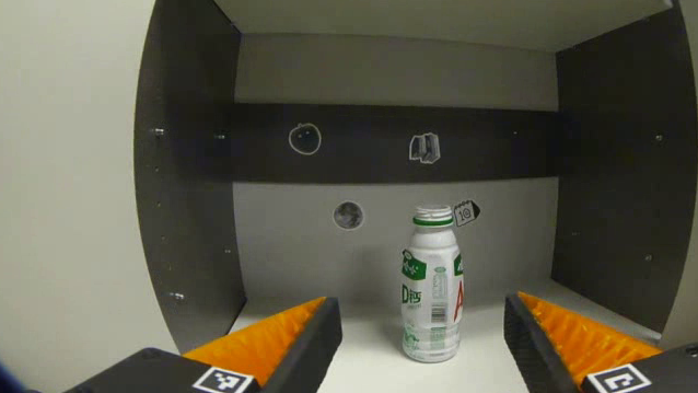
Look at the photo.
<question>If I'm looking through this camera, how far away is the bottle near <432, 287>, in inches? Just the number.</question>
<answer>12.5</answer>
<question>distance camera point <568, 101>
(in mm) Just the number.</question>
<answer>430</answer>
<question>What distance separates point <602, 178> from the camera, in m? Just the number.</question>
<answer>0.374</answer>
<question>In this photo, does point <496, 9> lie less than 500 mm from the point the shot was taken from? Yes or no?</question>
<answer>yes</answer>
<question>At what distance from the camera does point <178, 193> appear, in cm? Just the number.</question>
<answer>30.0</answer>
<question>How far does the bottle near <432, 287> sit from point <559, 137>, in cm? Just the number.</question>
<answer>34.9</answer>
